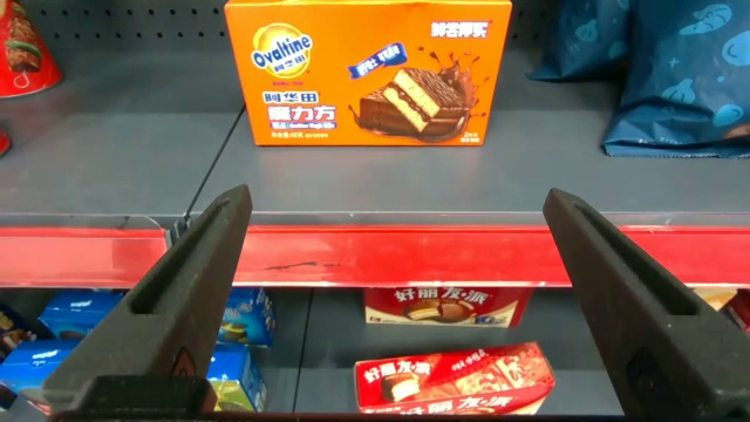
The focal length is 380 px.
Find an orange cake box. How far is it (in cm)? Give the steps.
Location: (369, 70)
Edge pixels: (238, 72), (498, 72)
Apparent size = 498 - 238 = 260 px
Real size ≈ 18.5 cm
Distance = focal length × real size / apparent size = 380 × 18.5 / 260 = 27.0 cm
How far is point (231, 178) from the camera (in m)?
0.270
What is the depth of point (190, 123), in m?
0.329
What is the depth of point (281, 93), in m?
0.281
